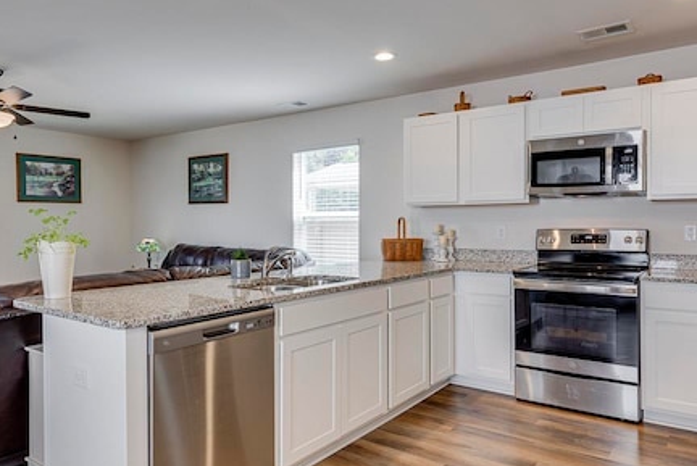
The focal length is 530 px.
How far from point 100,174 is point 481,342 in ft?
18.8

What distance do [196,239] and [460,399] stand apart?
4.22 m

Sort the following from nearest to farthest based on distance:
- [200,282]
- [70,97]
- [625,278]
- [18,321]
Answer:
[18,321], [200,282], [625,278], [70,97]

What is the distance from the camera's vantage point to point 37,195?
21.3 feet

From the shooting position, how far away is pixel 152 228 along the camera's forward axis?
737 centimetres

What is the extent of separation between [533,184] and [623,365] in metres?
1.36

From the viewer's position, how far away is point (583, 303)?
140 inches

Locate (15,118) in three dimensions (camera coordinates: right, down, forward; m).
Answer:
(-2.75, -0.94, 4.29)

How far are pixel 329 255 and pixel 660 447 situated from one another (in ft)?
11.0

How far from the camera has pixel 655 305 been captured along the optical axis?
333 cm

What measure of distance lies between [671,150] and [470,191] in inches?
52.6

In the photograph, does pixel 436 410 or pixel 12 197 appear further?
pixel 12 197

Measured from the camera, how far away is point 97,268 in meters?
7.21

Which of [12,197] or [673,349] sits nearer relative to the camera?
[673,349]

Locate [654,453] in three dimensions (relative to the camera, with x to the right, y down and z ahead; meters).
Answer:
(1.66, 1.21, 2.95)

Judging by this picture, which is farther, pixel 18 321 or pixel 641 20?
pixel 641 20

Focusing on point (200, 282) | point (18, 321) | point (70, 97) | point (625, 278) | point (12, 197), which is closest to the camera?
point (18, 321)

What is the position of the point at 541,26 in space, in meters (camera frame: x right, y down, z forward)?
(1.15, -1.24, 3.32)

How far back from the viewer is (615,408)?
345cm

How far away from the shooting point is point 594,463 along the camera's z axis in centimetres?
282

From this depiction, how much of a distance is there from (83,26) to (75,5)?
33 cm

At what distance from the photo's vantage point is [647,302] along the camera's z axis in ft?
11.0

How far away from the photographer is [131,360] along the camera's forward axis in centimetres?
181
